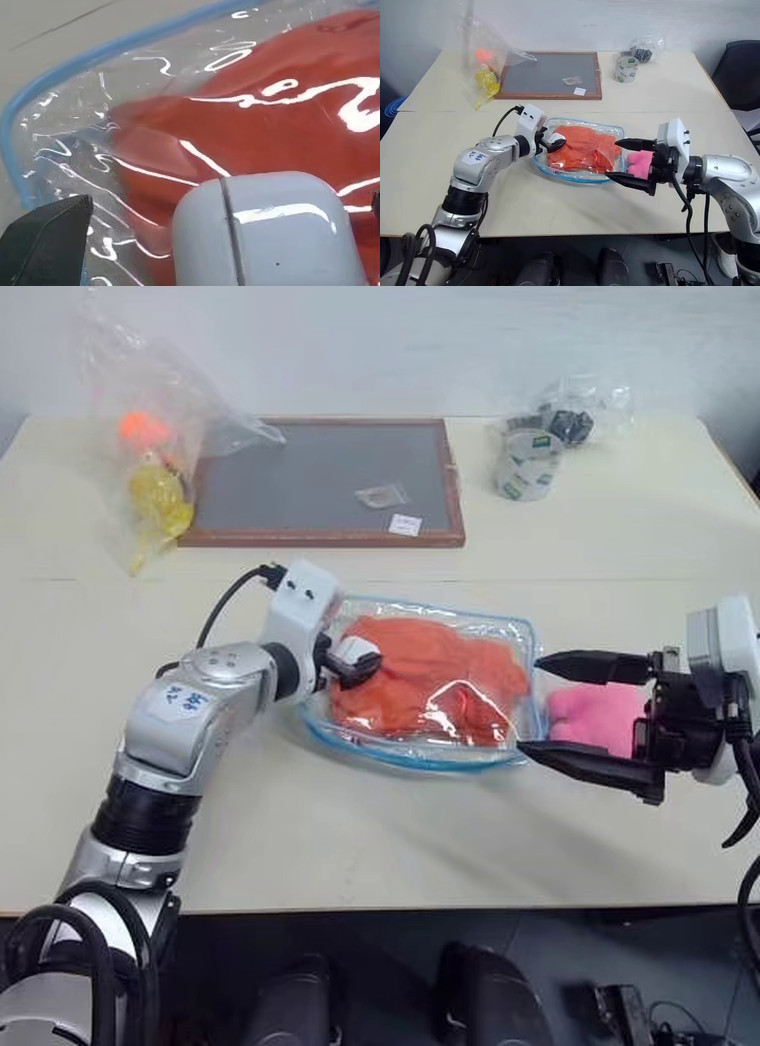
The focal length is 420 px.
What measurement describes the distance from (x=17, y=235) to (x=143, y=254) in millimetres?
56

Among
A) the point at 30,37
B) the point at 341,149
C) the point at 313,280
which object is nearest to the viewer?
the point at 313,280

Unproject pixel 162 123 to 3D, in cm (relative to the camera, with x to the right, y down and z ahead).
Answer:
(-1.0, -0.6, 14.6)

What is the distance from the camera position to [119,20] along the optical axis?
0.747 ft

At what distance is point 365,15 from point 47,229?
0.15m

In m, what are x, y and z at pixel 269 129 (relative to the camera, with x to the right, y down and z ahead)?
(0.026, -0.004, 0.139)

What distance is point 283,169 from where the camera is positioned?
0.423 feet

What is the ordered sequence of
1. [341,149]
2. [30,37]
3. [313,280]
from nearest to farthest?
[313,280] → [341,149] → [30,37]

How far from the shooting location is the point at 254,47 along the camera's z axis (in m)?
0.17

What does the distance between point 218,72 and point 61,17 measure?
114mm

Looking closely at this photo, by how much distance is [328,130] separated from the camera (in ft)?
0.44

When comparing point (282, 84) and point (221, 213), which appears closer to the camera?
point (221, 213)

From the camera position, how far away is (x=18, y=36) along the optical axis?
0.22m

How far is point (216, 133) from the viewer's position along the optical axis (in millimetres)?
140

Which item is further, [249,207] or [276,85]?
[276,85]

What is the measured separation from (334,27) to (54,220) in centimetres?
13.5

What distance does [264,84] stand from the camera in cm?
14.8

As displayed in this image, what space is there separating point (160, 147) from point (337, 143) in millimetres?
57

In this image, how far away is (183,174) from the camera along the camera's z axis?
0.13 meters

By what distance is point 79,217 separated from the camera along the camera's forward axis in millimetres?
89

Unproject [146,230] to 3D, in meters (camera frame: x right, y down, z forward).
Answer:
(-0.013, 0.027, 0.126)

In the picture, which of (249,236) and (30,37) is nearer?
(249,236)
